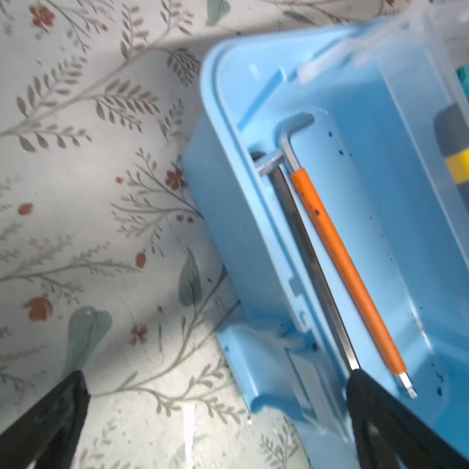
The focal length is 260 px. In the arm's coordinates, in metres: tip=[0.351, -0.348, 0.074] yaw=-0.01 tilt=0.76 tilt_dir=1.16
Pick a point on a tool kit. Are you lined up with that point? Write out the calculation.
Tool kit: pixel (365, 168)
Where the gripper would land, going straight down: (177, 355)
Gap right in the image ≈ 0.144 m
Gap up in the image ≈ 0.121 m
Image right, in the arm's axes = (cos(yaw), sin(yaw)) = (cos(-0.01), sin(-0.01)) = (1.000, -0.010)
Image up, in the arm's axes = (-sin(yaw), cos(yaw)) = (0.010, 1.000)
Move = gap right × image right + gap up × image up = 0.144 × (1.000, -0.010) + 0.121 × (0.010, 1.000) = (0.145, 0.120) m
New position = tip + move = (0.351, -0.348) + (0.145, 0.120) = (0.496, -0.228) m
Distance to move = √(0.145² + 0.120²) = 0.188 m
Lined up (within 0.02 m)? 0.188 ≥ 0.02, so no
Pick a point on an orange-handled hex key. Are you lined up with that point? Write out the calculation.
Orange-handled hex key: pixel (302, 119)
Where the gripper would land, going straight down: (177, 355)
Gap right in the image ≈ 0.088 m
Gap up in the image ≈ 0.152 m
Image right, in the arm's axes = (cos(yaw), sin(yaw)) = (cos(-0.01), sin(-0.01)) = (1.000, -0.010)
Image up, in the arm's axes = (-sin(yaw), cos(yaw)) = (0.010, 1.000)
Move = gap right × image right + gap up × image up = 0.088 × (1.000, -0.010) + 0.152 × (0.010, 1.000) = (0.090, 0.151) m
New position = tip + move = (0.351, -0.348) + (0.090, 0.151) = (0.441, -0.197) m
Distance to move = √(0.090² + 0.151²) = 0.176 m
Lined up (within 0.02 m)? 0.176 ≥ 0.02, so no
